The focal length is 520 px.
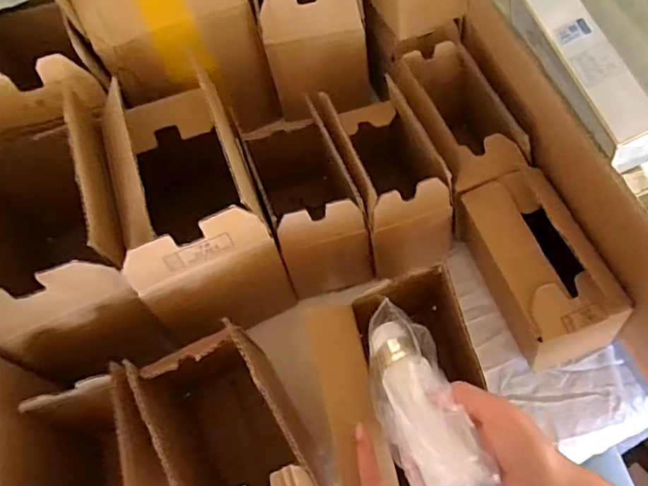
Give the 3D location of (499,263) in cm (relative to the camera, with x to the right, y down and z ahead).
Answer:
(17.6, 1.9, 49.8)

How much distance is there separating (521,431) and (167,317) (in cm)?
35.4

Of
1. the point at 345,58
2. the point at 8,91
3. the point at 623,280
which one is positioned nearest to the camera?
the point at 623,280

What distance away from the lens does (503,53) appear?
1.794ft

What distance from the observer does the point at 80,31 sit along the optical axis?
609 millimetres

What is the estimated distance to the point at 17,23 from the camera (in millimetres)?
740

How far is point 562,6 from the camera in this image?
0.441 meters

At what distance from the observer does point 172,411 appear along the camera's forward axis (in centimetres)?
54.8

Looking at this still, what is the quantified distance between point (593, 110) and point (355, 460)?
1.153ft

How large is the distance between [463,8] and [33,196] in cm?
56.7

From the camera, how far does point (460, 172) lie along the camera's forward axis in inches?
21.79

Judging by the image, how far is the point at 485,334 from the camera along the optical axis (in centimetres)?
56.8

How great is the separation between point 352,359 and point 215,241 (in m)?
0.166

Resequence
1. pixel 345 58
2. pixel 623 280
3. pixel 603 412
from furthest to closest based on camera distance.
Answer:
pixel 345 58 → pixel 603 412 → pixel 623 280

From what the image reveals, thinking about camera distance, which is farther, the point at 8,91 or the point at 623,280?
the point at 8,91

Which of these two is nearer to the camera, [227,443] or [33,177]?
[227,443]

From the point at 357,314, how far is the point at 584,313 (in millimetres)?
212

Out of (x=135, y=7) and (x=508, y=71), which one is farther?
(x=135, y=7)

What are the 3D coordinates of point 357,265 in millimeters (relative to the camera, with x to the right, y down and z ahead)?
(43, 24, 597)

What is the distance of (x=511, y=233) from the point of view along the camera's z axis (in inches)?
20.06

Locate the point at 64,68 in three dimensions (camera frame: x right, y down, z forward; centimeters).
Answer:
(-27.1, -18.9, 60.1)

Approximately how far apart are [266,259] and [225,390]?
0.152 meters

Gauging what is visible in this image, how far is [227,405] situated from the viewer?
1.904 feet
